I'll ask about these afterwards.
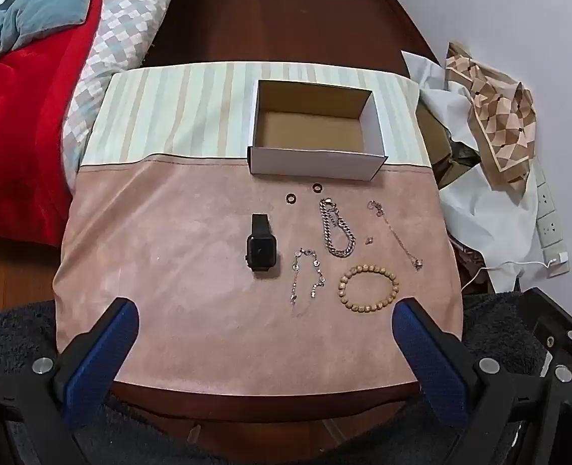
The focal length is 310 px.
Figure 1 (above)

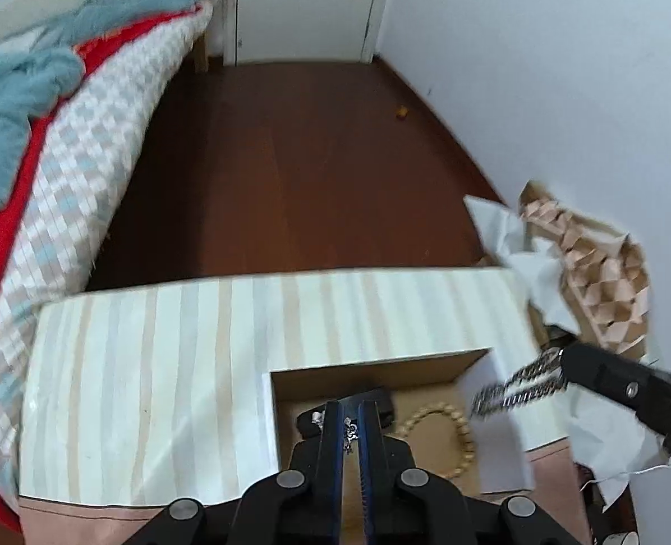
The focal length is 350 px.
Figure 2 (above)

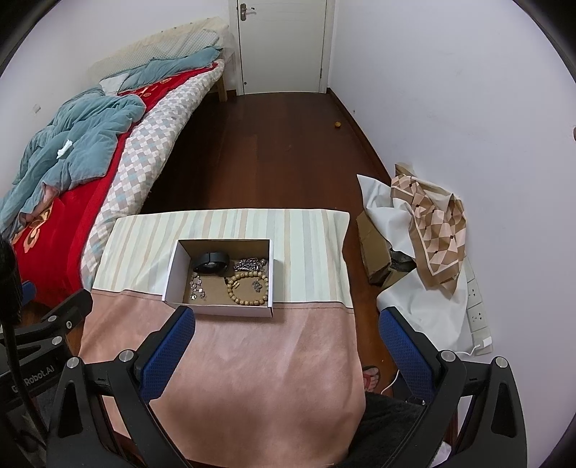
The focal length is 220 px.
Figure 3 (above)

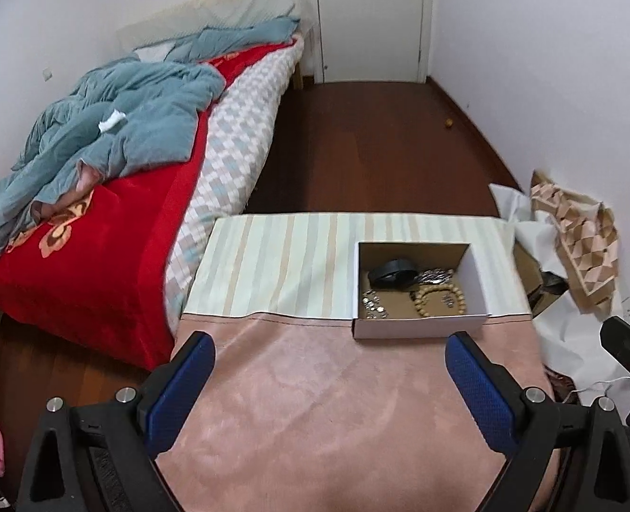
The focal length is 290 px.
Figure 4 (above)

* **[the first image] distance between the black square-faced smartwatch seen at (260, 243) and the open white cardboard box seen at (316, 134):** 21.2 cm
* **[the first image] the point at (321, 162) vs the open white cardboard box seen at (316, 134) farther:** the open white cardboard box seen at (316, 134)
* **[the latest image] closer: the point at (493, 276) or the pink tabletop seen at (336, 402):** the pink tabletop seen at (336, 402)
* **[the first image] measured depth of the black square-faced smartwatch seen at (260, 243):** 35.1 cm
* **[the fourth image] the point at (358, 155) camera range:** 141.4 cm
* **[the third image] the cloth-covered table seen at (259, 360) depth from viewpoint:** 33.8 cm
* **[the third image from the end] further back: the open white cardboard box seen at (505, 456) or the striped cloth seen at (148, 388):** the striped cloth
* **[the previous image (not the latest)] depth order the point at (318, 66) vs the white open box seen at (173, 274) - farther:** the point at (318, 66)
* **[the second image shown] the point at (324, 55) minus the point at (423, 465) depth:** 167.0 cm
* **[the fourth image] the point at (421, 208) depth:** 116.4 cm
